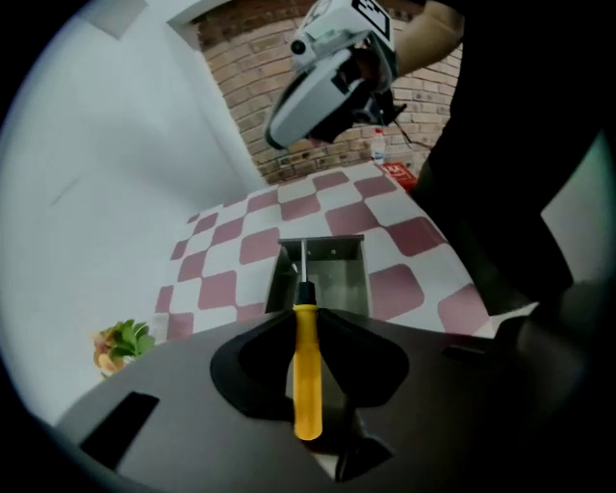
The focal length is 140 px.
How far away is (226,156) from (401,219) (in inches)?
22.19

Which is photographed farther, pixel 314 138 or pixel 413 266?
pixel 413 266

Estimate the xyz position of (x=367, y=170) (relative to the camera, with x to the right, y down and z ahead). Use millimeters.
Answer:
(148, -185, 325)

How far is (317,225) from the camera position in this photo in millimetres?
256

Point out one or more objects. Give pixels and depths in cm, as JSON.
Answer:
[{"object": "open dark metal container", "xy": [282, 284], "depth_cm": 18.2}, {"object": "screwdriver", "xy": [306, 371], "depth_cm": 9.2}]

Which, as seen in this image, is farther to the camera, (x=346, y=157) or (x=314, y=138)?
(x=346, y=157)

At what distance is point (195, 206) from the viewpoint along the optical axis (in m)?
0.420

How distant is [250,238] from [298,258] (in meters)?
0.124

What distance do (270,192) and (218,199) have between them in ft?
1.056

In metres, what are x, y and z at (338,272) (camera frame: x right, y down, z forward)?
(0.041, 0.038, 0.193)

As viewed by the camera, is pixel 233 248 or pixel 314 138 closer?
pixel 314 138

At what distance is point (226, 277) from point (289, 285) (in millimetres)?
122

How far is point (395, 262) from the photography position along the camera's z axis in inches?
7.32

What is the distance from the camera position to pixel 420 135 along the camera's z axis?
0.575 metres

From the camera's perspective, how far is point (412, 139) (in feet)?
1.961

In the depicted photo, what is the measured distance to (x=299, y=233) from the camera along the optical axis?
0.832 ft

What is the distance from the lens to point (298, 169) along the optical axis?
26.89 inches

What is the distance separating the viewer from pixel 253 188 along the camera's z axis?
2.005 ft
